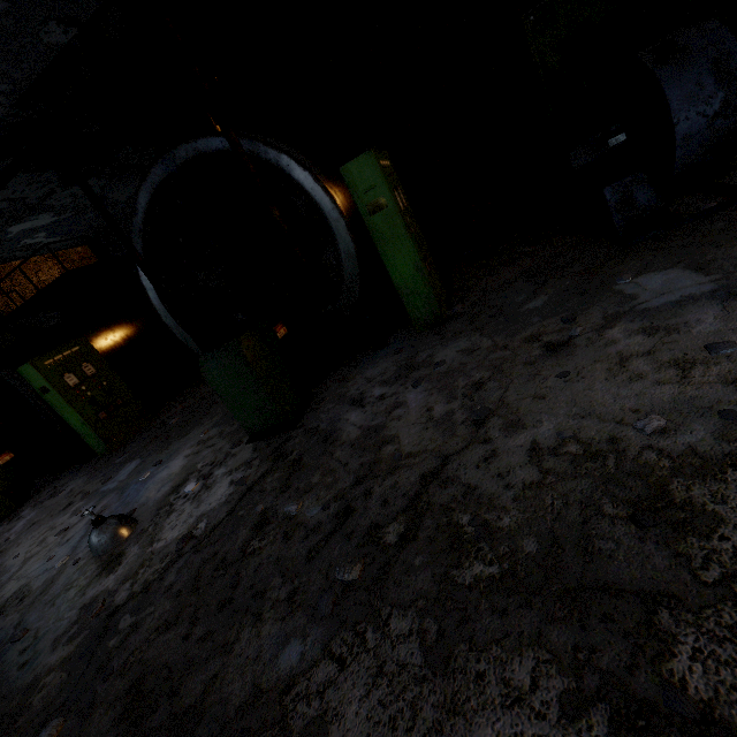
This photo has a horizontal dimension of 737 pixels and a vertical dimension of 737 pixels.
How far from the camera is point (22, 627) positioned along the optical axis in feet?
12.3

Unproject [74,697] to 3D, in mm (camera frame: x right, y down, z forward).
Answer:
(-2085, 2330, 2611)

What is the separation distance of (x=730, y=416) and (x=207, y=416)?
723 cm

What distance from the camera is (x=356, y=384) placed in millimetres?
5004

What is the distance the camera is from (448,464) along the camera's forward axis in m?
2.82

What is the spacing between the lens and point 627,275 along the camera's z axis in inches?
155

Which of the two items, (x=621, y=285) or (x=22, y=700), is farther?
(x=621, y=285)

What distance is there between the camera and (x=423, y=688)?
1666 millimetres

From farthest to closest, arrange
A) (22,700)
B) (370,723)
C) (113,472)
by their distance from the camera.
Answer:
(113,472) → (22,700) → (370,723)

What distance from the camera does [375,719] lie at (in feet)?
5.41

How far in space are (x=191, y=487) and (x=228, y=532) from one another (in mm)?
1461

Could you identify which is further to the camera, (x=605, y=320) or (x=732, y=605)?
(x=605, y=320)

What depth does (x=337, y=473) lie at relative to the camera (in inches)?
134

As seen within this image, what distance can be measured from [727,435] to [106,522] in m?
5.73

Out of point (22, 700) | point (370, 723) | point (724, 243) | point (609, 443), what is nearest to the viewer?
point (370, 723)

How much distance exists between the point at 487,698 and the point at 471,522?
0.86m

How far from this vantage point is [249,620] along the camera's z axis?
246 cm

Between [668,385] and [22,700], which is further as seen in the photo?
[22,700]

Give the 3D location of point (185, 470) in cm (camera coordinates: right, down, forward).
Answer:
(-261, 146, 527)

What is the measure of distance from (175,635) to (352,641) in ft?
5.01

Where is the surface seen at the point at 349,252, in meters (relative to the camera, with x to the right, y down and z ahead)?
(-0.26, -1.59, 5.08)

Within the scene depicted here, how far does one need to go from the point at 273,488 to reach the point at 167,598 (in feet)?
3.91

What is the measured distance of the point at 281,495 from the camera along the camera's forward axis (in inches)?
140
